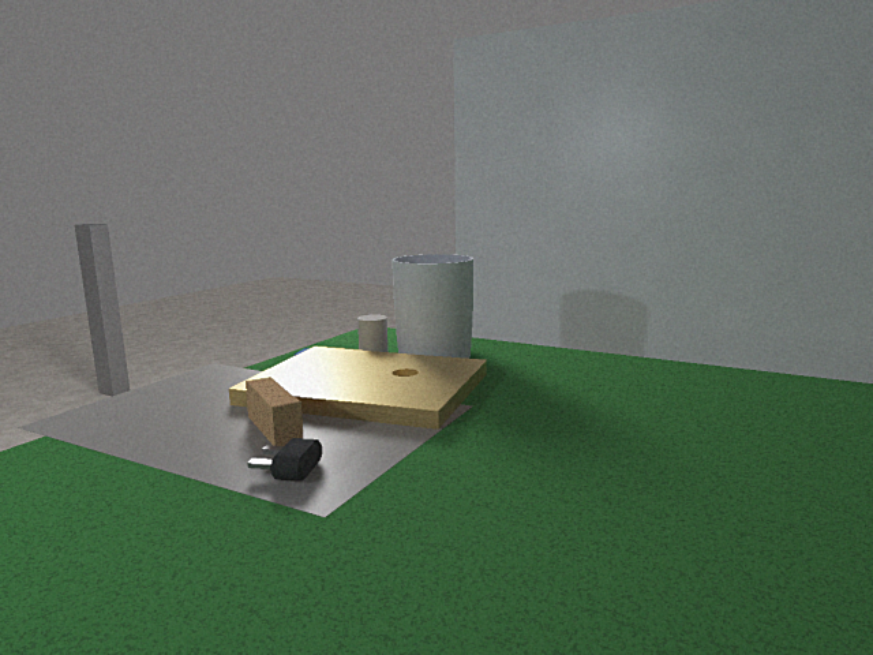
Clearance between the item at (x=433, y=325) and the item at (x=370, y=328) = 1 cm
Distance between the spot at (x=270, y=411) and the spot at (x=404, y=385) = 13 cm
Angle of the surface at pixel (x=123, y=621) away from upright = 90 degrees
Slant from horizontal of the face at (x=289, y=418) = 90 degrees
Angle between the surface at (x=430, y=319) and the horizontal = 88 degrees
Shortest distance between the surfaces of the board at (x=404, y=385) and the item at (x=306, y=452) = 7 cm
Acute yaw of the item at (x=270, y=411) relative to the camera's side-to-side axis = 59 degrees
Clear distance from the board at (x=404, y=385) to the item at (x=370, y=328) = 2 cm
